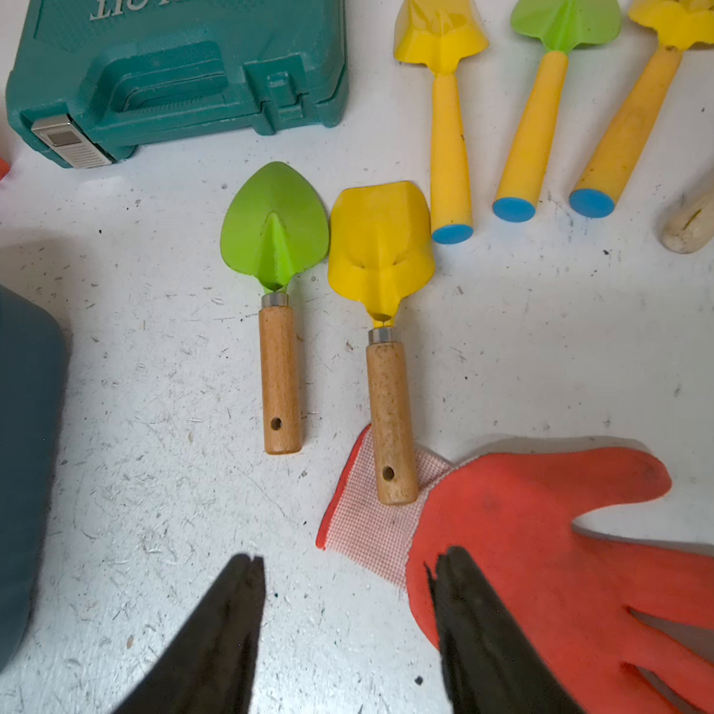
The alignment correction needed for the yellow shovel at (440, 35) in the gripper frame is 2.6 inches to the right and 5.7 inches up.
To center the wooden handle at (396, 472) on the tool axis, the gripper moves 1.1 inches to the right and 2.3 inches down.
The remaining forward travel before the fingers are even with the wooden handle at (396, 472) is 3.8 inches.
